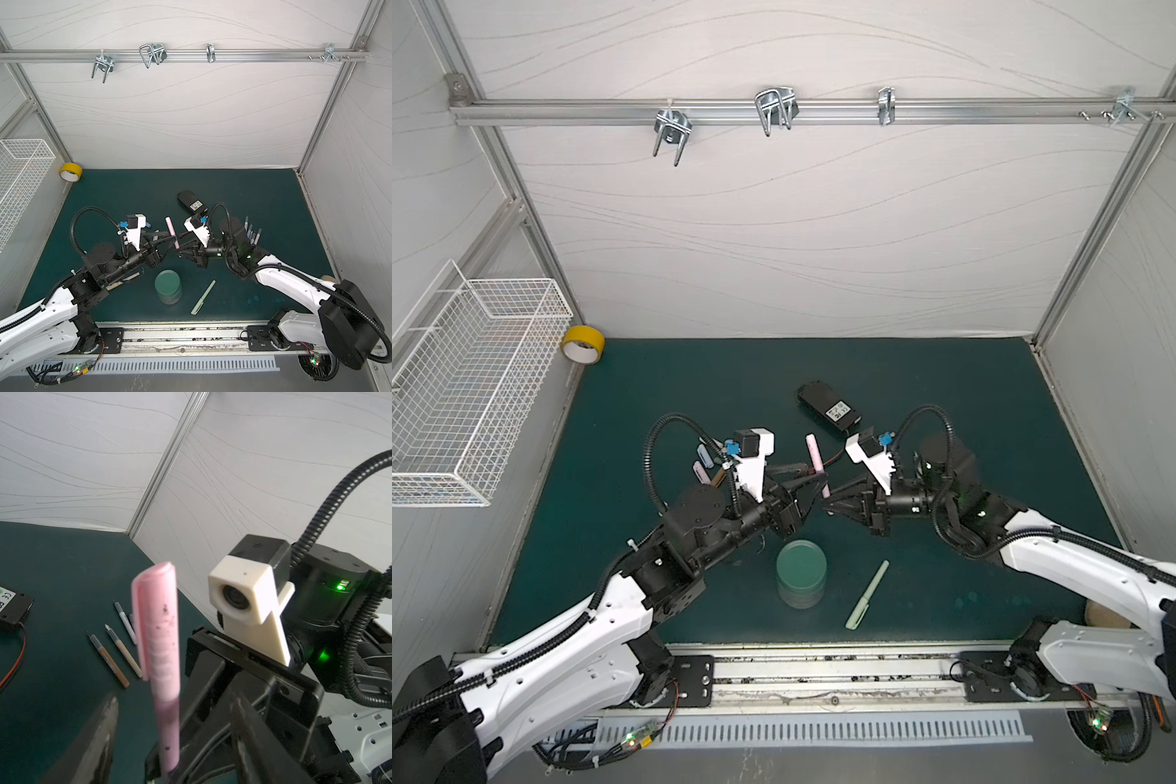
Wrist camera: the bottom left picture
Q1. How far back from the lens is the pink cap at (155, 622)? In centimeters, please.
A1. 7.7 cm

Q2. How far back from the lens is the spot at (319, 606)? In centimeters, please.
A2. 20.2 cm

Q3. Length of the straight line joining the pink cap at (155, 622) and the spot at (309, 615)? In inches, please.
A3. 6.8 in

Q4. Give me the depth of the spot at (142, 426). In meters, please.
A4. 0.622 m

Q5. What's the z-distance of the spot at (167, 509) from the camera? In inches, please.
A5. 31.9 in

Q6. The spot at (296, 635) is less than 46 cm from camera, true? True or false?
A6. true

